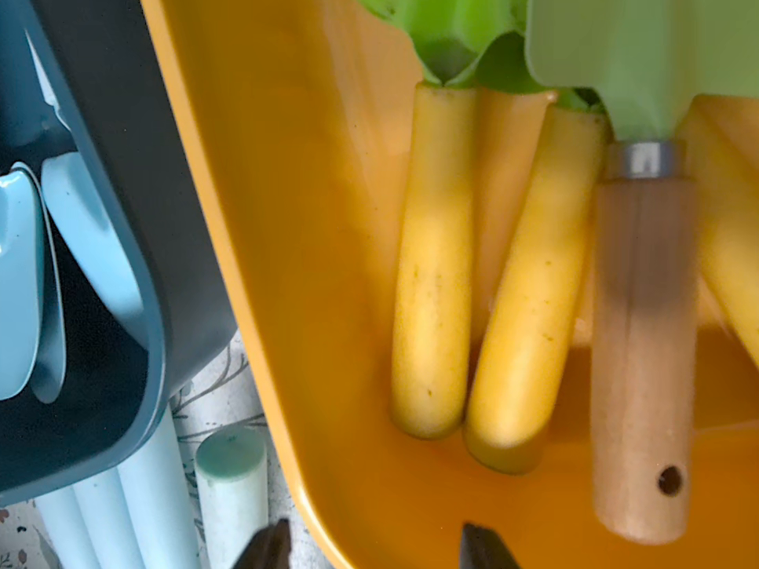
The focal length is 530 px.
[request] What's your best estimate of how long the wooden handle @ (647,211) is?
(A) 3.8 cm (B) 7.7 cm (C) 15.6 cm (D) 1.9 cm
[reply] B
[request] Where along the depth axis is the wooden handle @ (647,211), counting from the camera?
(A) 6.3 cm (B) 11.9 cm
[reply] B
